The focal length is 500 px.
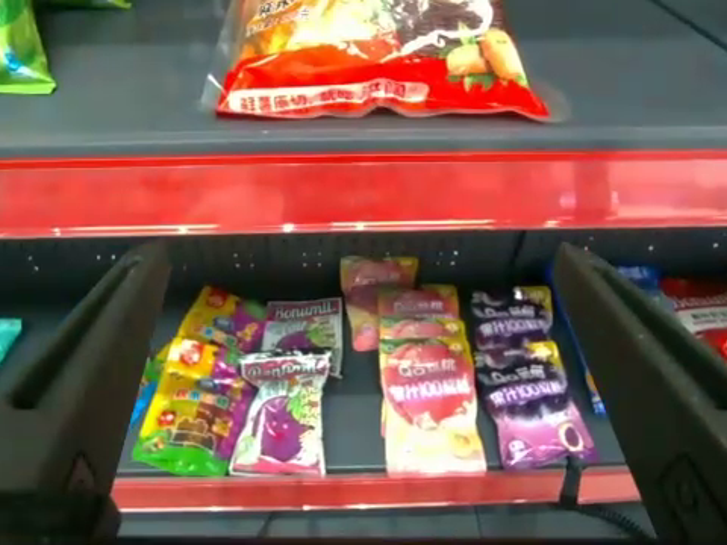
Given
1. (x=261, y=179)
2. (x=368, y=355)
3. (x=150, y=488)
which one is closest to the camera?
(x=261, y=179)

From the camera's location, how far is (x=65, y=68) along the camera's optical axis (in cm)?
30.2

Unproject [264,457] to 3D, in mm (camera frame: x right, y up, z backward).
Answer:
(-108, -202, -528)

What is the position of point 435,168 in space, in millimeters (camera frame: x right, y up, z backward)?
(35, 50, -247)

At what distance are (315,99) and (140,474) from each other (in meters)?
0.453

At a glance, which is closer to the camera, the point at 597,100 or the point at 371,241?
the point at 597,100

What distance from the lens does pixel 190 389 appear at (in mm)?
576

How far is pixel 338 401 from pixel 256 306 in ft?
0.599

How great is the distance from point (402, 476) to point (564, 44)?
0.437 metres

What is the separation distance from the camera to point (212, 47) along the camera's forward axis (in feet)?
1.080

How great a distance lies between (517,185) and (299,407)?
15.58 inches

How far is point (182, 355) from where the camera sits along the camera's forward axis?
23.59 inches

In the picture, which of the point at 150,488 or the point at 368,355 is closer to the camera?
the point at 150,488

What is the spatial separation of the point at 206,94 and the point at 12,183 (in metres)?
0.107

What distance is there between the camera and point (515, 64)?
260 mm

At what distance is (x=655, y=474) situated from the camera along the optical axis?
0.297 feet

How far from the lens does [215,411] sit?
1.841 ft

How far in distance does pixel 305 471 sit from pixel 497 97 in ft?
1.391

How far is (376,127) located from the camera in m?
0.253

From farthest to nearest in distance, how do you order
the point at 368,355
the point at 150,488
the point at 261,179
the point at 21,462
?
the point at 368,355, the point at 150,488, the point at 261,179, the point at 21,462

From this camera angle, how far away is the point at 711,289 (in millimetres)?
755

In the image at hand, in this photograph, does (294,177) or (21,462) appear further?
(294,177)

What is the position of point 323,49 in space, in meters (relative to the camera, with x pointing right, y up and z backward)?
(-0.020, 0.112, -0.252)
